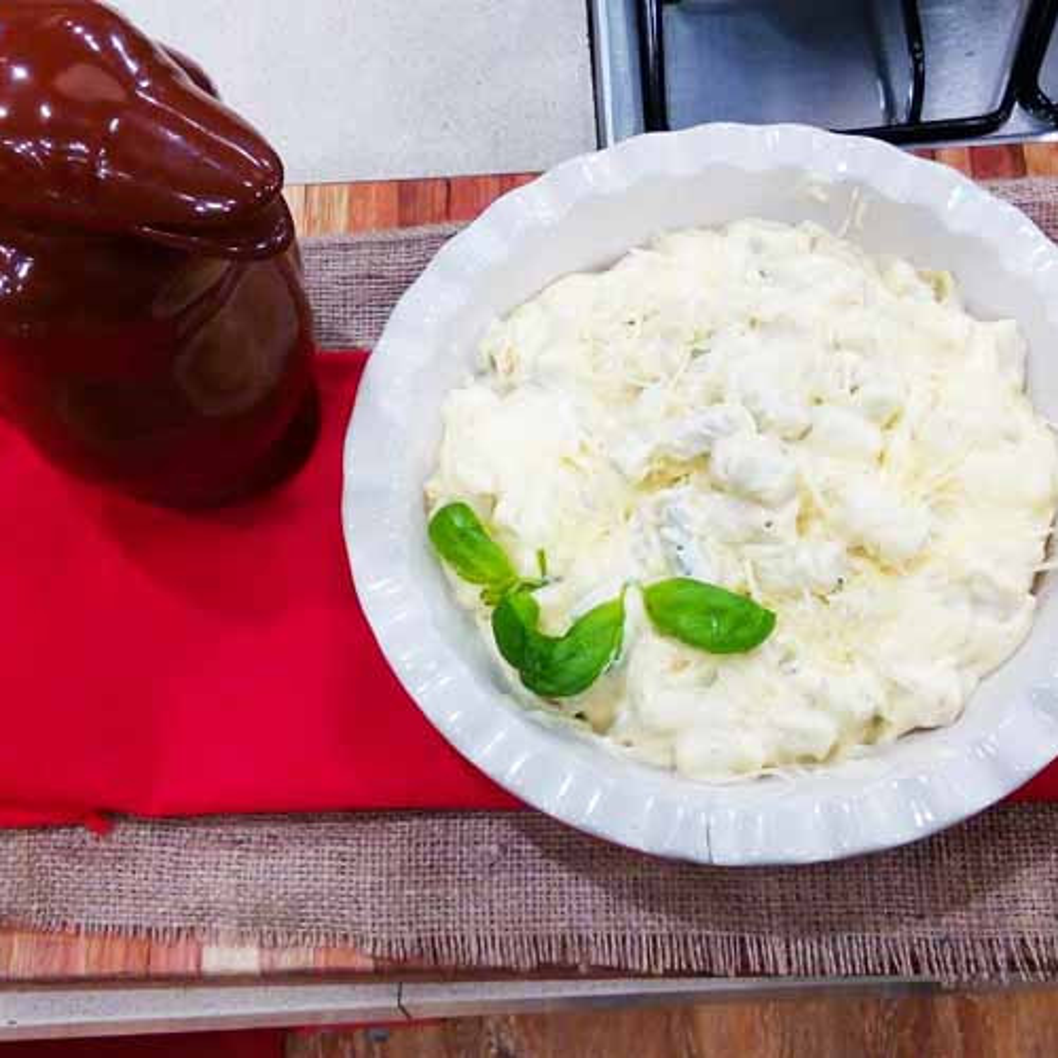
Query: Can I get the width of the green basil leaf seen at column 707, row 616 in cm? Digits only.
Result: 2.4
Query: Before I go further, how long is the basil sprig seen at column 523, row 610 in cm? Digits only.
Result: 8.7
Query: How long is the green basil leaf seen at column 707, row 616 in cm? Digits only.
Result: 4.9
